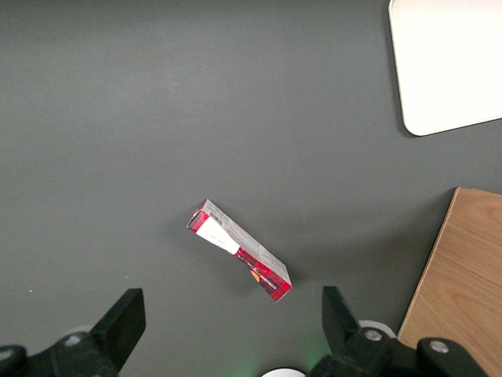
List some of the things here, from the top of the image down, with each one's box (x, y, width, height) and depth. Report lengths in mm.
1. white tray: [389, 0, 113, 136]; 558 mm
2. red and white box: [187, 199, 105, 103]; 515 mm

